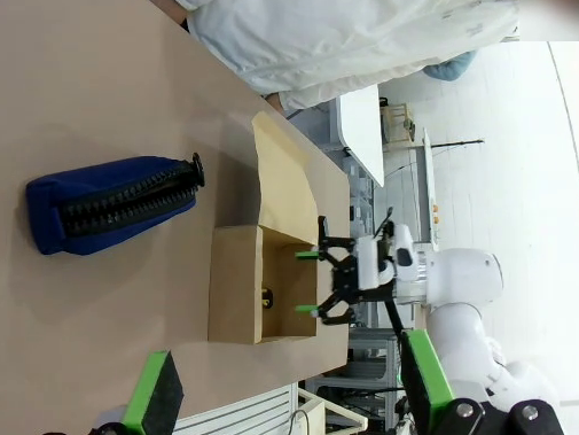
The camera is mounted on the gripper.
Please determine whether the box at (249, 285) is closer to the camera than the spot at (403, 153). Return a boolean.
True

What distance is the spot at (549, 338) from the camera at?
~3.5 metres.

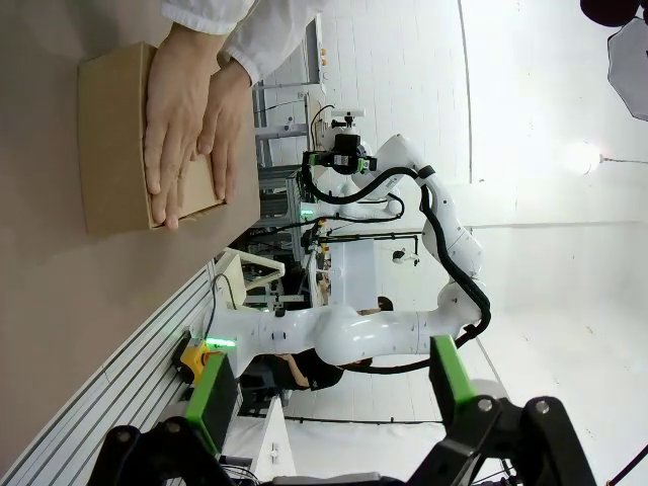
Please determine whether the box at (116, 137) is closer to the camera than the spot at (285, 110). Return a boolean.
True

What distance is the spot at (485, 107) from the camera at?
~3.8 metres.

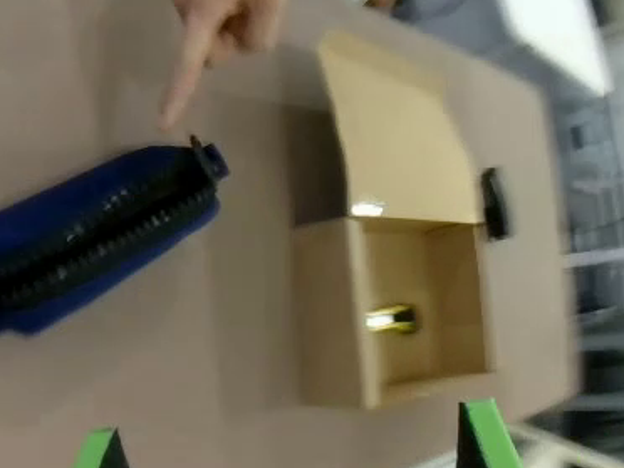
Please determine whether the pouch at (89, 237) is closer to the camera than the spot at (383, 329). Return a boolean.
True

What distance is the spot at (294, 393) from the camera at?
~0.6 metres.

